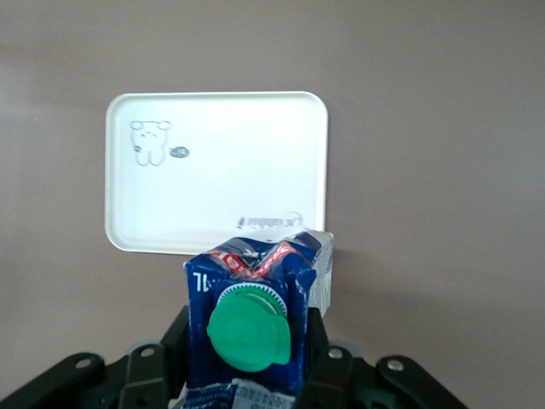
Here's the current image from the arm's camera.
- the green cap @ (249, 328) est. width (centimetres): 3.0
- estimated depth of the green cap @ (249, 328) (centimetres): 12.0
